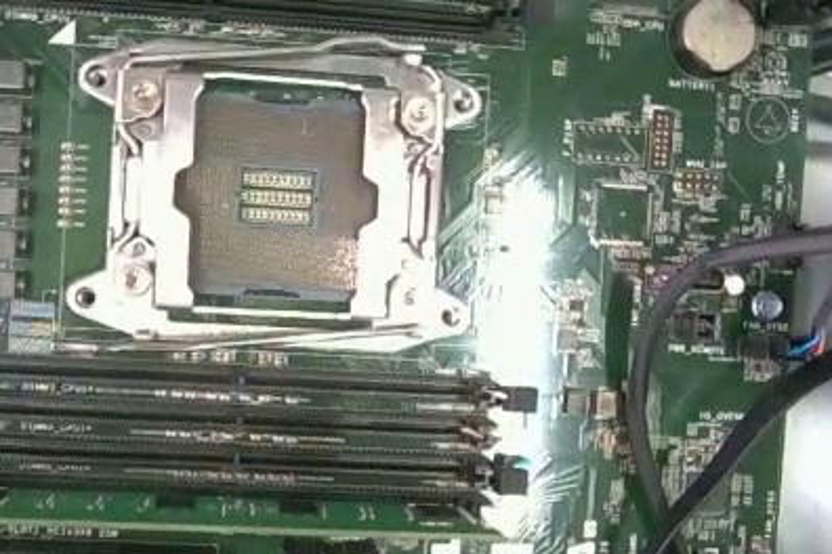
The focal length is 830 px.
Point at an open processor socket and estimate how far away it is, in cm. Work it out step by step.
Pixel: (269, 198)
Opposite edges: (111, 181), (437, 197)
Apparent span = sqrt((437 - 111)^2 + (197 - 181)^2) = 326 px
Actual span ≈ 8.3 cm
Distance from the camera = focal length * actual span / apparent span = 830 * 8.3 / 326 = 21.1 cm
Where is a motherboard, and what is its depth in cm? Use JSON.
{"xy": [616, 112], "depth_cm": 22.0}
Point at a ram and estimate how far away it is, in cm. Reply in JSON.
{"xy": [219, 508], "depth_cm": 20.6}
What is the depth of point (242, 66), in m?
0.211
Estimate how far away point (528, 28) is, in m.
0.217
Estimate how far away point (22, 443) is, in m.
0.208
